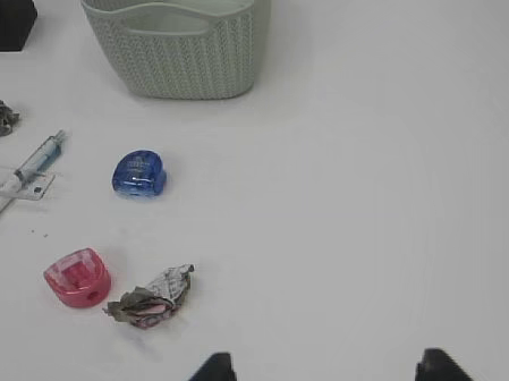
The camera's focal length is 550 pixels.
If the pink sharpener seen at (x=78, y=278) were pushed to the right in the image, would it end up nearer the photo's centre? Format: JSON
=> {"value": "yes"}
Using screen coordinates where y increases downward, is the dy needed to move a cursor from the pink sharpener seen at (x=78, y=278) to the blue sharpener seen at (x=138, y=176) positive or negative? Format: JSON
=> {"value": "negative"}
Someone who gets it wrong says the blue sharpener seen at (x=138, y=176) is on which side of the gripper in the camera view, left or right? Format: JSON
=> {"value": "right"}
